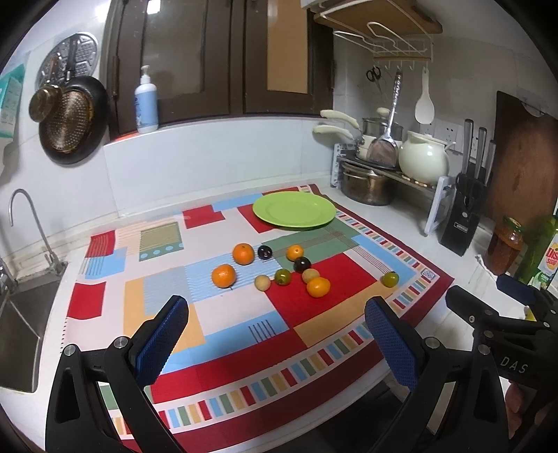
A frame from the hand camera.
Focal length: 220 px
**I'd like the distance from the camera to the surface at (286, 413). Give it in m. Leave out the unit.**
0.172

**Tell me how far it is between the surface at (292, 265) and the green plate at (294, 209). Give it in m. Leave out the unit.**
0.228

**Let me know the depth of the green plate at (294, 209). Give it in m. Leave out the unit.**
0.583

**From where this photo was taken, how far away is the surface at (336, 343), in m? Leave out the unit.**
0.251

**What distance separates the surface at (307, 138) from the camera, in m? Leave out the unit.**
0.646

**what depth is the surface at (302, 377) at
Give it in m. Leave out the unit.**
0.212

